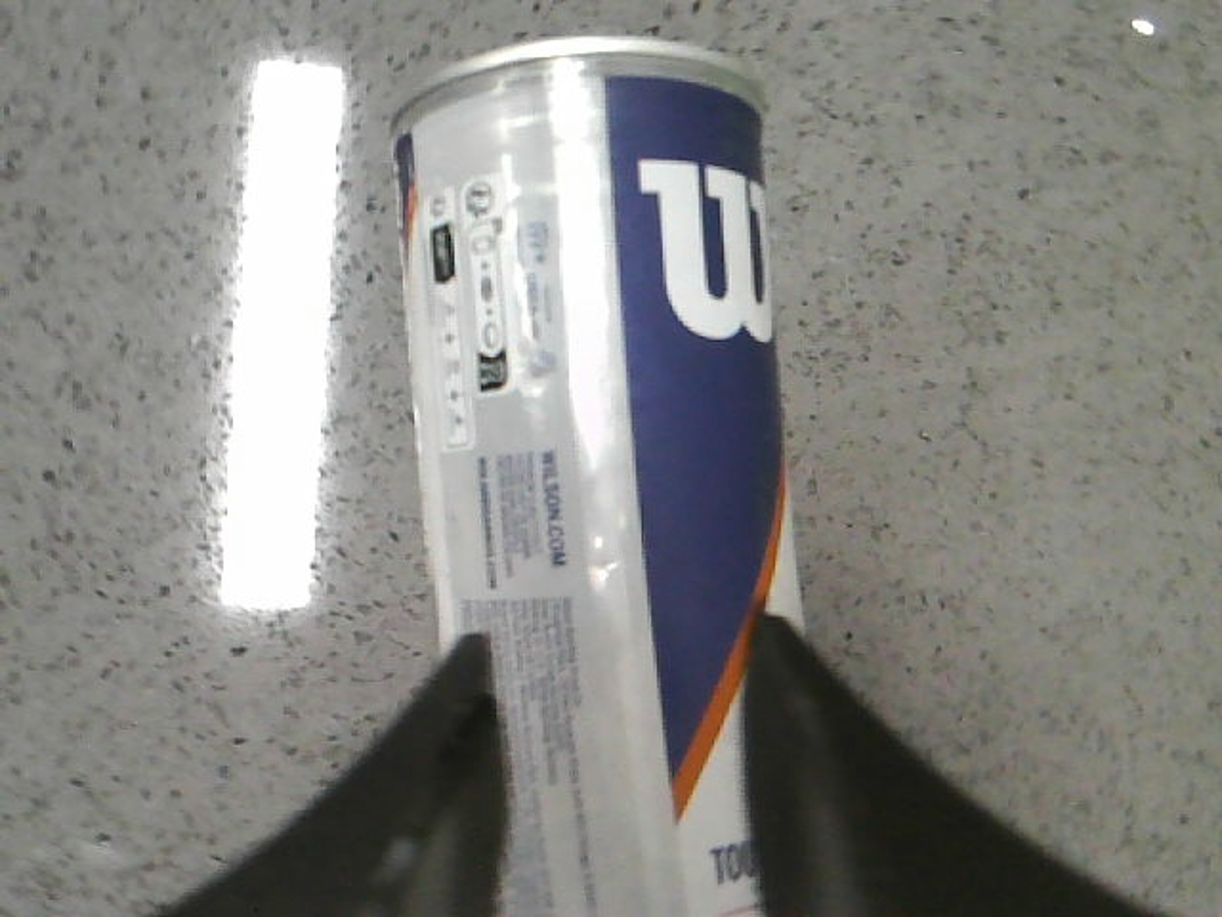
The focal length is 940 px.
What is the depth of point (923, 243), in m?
0.24
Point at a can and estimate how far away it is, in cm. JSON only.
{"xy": [596, 396], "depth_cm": 12.4}
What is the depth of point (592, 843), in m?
0.12
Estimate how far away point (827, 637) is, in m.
0.24
